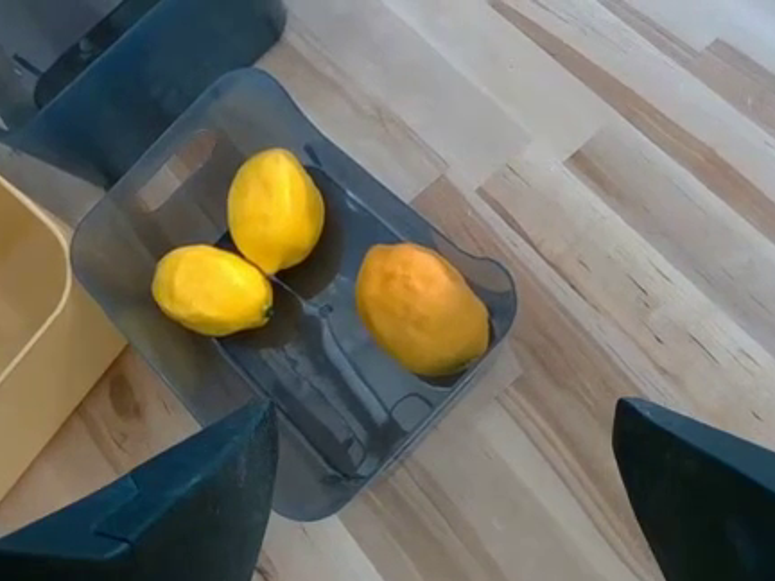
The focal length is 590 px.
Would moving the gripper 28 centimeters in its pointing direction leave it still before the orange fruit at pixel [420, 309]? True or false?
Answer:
false
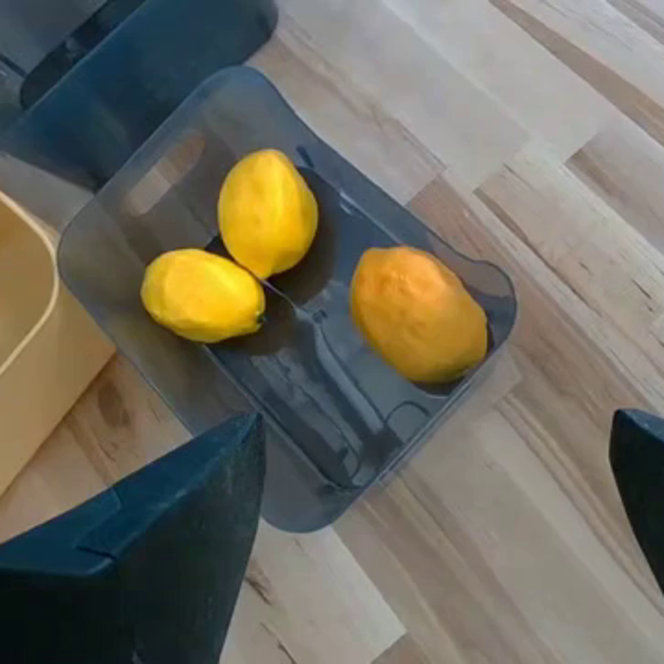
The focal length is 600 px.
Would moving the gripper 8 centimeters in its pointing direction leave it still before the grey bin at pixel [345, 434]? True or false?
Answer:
true
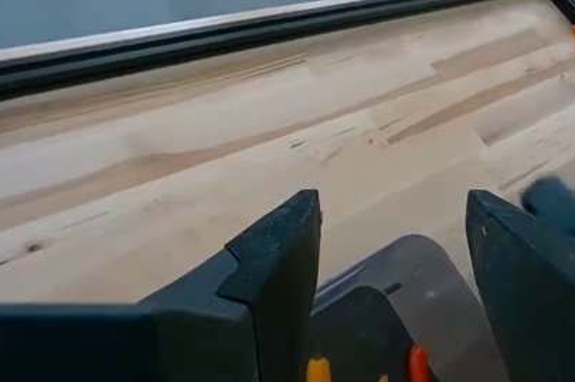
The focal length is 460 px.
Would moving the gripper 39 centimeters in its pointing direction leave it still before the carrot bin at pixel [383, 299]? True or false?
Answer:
false
